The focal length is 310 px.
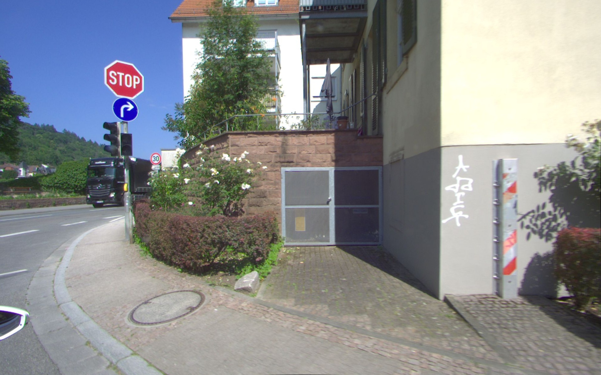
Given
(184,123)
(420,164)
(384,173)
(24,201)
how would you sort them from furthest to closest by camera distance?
1. (24,201)
2. (184,123)
3. (384,173)
4. (420,164)

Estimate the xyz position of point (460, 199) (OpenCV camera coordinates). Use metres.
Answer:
(1.82, 0.07, 3.50)

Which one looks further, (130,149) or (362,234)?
(130,149)

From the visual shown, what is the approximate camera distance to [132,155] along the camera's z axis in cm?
793

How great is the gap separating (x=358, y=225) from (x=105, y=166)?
81.9ft

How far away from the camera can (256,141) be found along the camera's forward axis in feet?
21.8

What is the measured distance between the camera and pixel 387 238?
6173 millimetres

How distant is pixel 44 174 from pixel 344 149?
3361 centimetres

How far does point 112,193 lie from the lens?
80.5ft

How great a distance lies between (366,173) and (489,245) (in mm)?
4736

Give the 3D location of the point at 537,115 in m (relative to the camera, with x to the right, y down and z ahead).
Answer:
(2.63, -0.84, 3.42)

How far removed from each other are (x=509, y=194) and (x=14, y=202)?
29.2 m

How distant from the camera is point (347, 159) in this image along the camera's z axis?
6498 mm

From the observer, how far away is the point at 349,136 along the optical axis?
6506 millimetres

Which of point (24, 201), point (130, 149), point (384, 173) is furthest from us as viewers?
point (24, 201)

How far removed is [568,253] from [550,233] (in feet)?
1.23

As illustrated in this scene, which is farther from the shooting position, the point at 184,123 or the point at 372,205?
the point at 184,123

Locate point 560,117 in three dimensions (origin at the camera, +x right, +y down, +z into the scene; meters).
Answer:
(2.89, -0.82, 3.41)

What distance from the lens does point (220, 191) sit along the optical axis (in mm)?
5204

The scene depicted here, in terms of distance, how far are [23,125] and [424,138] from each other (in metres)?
33.2

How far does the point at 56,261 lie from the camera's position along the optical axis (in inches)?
259

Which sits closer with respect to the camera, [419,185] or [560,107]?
[560,107]

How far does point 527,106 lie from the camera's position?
342 cm
